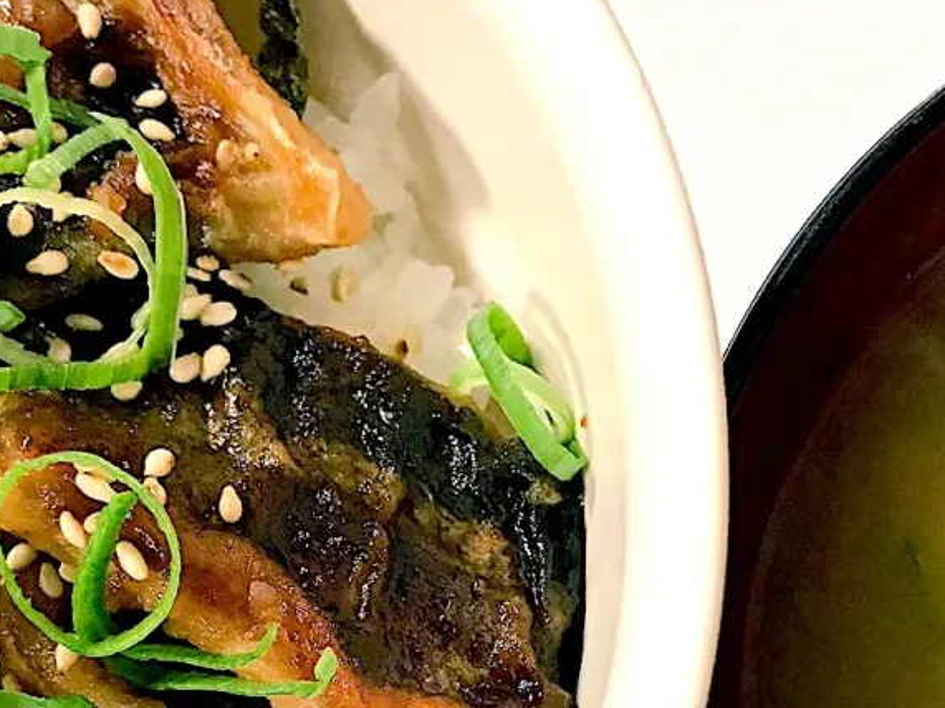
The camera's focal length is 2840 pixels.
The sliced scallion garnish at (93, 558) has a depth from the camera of 207 mm.
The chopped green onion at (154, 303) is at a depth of 215 mm.
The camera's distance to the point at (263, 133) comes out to 218 mm.
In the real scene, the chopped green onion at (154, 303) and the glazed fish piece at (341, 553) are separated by 24 mm, point to point.
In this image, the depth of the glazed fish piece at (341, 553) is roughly 219 mm.
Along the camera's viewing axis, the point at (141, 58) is 222 mm out.
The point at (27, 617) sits 210 mm from the camera.
